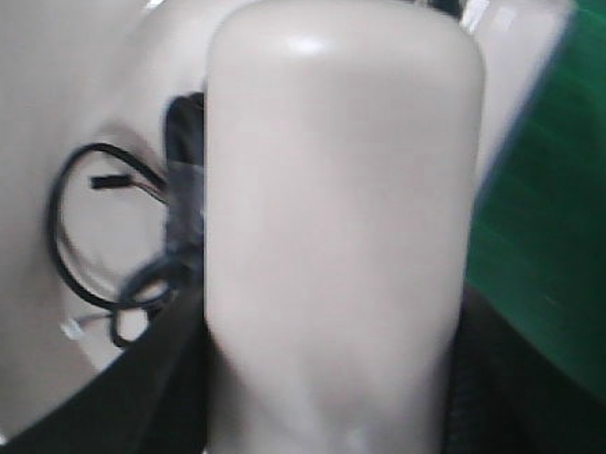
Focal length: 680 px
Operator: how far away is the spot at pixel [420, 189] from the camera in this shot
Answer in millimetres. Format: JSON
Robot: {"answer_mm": 95}
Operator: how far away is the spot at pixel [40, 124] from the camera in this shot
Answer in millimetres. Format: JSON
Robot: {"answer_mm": 264}
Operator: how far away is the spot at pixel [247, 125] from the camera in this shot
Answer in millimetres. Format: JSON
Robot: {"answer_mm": 95}
